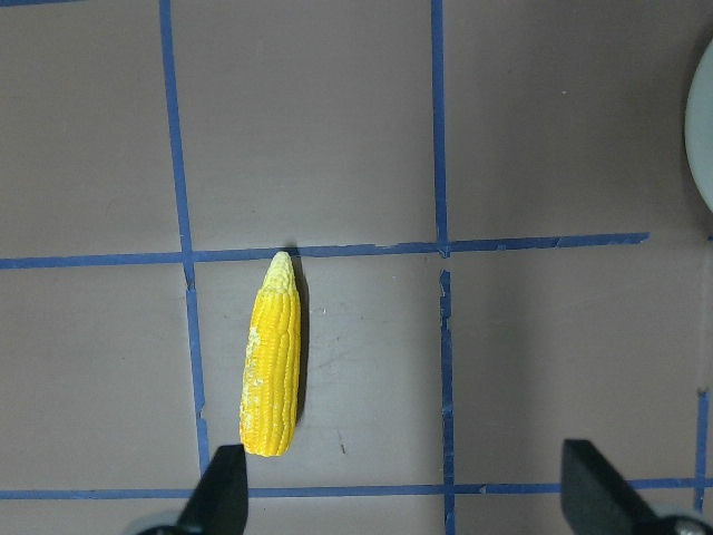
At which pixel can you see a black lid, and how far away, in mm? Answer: I don't see a black lid.
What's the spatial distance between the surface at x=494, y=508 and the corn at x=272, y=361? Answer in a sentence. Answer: As the crow flies, the surface at x=494, y=508 to the corn at x=272, y=361 is 266 mm.
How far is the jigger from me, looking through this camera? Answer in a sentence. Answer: I don't see the jigger anywhere in the frame.
